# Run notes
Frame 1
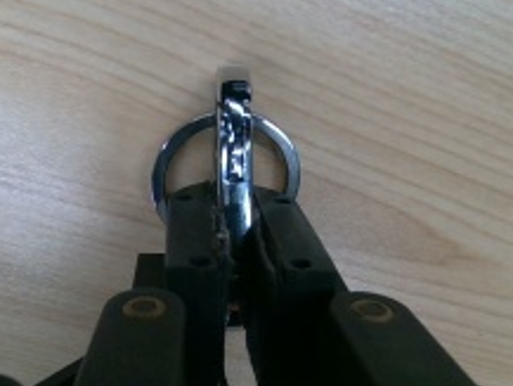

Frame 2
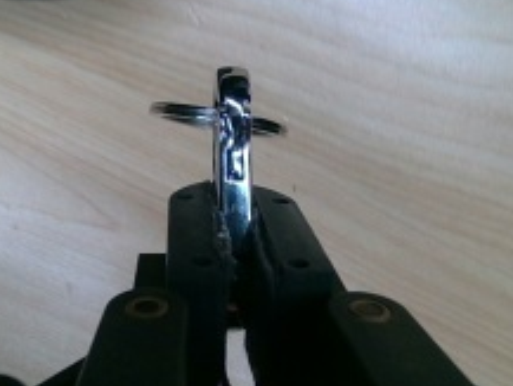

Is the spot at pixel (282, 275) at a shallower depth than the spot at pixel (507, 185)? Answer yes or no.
yes

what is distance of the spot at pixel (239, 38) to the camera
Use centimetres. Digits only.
18.9

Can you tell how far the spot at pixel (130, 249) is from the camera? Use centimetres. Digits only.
19.0

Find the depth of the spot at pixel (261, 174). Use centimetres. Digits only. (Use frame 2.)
19.5

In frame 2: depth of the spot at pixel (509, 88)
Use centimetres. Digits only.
20.8

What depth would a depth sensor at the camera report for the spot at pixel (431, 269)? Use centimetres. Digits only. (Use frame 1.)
12.7

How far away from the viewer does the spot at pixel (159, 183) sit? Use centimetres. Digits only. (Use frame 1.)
10.6

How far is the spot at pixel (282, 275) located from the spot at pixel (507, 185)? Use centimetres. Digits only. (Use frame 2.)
16.2

